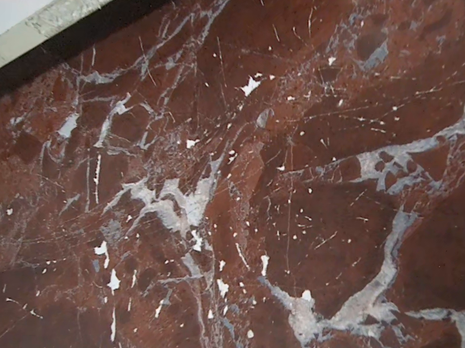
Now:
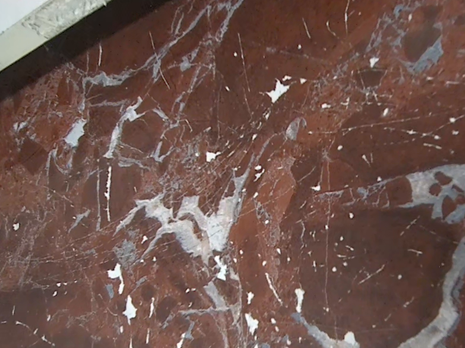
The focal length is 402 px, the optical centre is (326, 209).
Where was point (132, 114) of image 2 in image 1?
[121, 108]
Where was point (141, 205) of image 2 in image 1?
[127, 188]
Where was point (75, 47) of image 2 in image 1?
[70, 49]
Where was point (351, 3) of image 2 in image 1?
[314, 12]
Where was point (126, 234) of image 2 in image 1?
[113, 214]
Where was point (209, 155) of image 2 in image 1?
[189, 143]
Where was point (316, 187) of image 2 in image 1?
[281, 168]
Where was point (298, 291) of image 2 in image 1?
[264, 257]
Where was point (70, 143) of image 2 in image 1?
[63, 135]
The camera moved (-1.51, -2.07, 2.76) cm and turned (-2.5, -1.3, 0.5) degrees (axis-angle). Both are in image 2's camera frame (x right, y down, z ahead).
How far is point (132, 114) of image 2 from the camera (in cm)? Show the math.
Same point in image 1: (121, 108)
Lens distortion: small, but non-square pixels can throw off triangulation
Estimated depth ~ 25.1 cm
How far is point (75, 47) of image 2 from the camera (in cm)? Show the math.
Same point in image 1: (70, 49)
Lens distortion: small, but non-square pixels can throw off triangulation
Estimated depth ~ 28.4 cm
